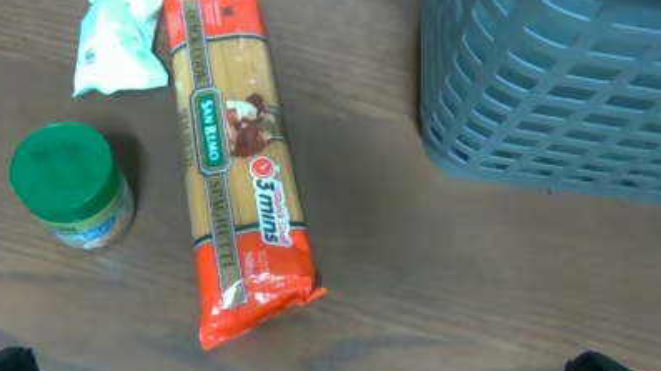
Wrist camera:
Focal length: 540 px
**Question:** i need the depth for the surface at (x=440, y=346)
[inches]
**Answer:** 16.3 in.

**Question:** From the camera, how far is the surface at (x=139, y=348), in inches?
**Answer:** 15.0 in.

**Question:** i need the depth for the surface at (x=202, y=52)
[inches]
**Answer:** 18.1 in.

**Question:** The surface at (x=635, y=145): more than 25 in from the lens or not? True or false?
**Answer:** False.

